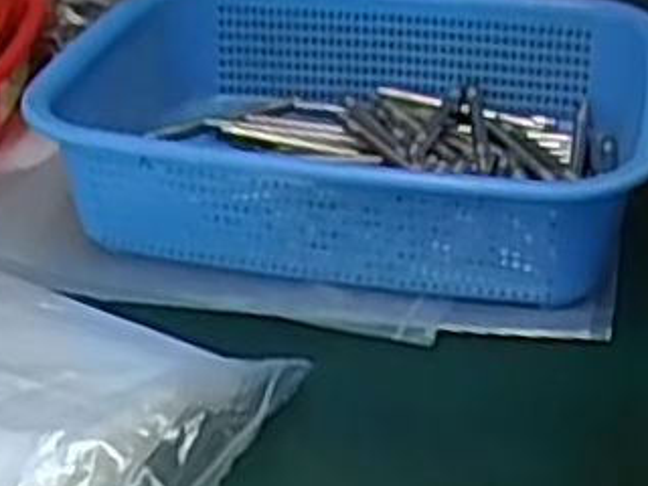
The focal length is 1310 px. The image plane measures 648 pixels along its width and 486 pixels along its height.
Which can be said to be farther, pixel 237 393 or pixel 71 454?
pixel 237 393

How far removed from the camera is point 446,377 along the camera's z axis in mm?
536

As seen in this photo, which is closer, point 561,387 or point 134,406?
point 134,406

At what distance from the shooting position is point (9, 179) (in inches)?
27.76

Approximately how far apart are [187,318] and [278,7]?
22.0 centimetres

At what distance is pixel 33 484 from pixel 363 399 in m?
0.135

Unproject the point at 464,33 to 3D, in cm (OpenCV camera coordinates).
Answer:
(7.6, -11.3, 69.7)

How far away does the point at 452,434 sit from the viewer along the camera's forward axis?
1.671 feet

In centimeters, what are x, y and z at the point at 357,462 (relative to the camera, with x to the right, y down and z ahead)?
(1.3, 8.2, 50.2)

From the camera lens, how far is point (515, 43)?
685mm

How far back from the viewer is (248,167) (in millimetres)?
541

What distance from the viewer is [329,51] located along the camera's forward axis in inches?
28.82

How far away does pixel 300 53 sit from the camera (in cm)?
73.7

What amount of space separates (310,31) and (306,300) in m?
0.207

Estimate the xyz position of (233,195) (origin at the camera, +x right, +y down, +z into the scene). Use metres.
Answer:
(-0.040, -0.021, 0.579)

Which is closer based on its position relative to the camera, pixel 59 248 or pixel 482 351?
pixel 482 351

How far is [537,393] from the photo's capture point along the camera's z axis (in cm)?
52.6

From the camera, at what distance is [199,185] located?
0.579 metres

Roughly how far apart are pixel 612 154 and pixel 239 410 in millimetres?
258

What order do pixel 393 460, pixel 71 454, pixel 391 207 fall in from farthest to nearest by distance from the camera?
pixel 391 207 > pixel 393 460 > pixel 71 454

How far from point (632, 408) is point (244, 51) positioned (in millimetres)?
333

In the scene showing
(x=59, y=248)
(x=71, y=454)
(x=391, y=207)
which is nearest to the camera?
(x=71, y=454)

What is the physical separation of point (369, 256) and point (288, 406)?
0.285 ft
